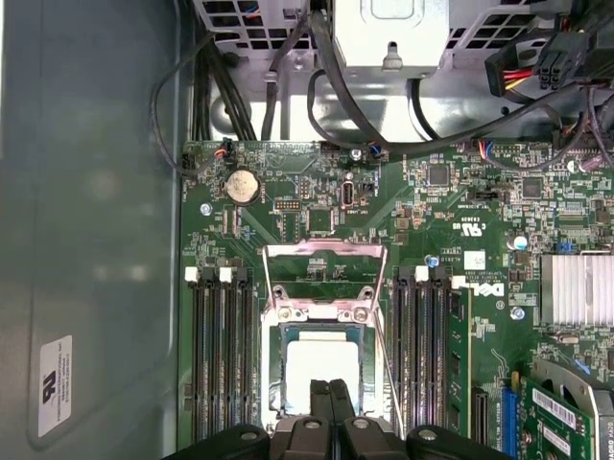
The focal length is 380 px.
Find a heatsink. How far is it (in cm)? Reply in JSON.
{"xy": [577, 287], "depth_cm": 22.3}
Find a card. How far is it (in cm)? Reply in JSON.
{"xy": [566, 412], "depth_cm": 17.6}
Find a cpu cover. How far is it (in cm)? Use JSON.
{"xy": [324, 246], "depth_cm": 23.6}
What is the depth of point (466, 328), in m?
0.20
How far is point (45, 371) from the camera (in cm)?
12.5
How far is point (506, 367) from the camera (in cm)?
23.2
